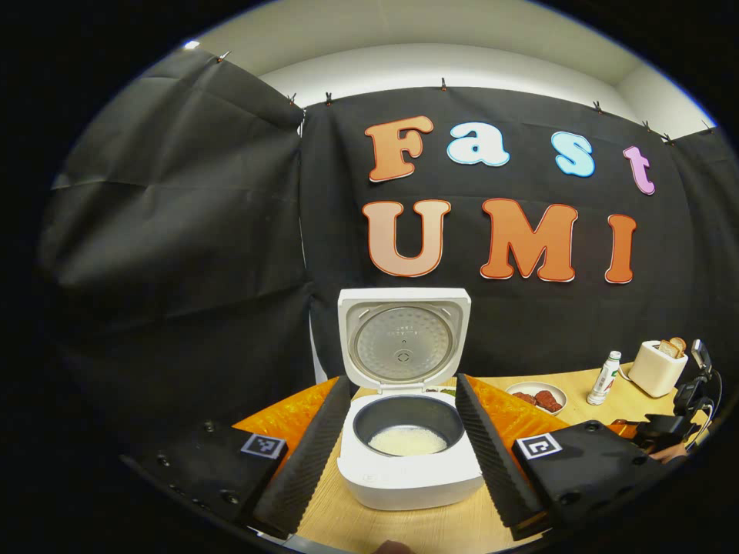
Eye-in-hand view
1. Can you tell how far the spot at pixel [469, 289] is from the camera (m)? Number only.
0.788
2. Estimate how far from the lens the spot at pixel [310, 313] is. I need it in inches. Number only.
41.3
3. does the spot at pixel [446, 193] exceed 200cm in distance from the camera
No
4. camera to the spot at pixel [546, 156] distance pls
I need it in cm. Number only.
62.9
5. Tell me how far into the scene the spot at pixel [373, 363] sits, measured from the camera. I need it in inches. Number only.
18.2
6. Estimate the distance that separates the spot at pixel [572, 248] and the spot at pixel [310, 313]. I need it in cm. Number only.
108.3
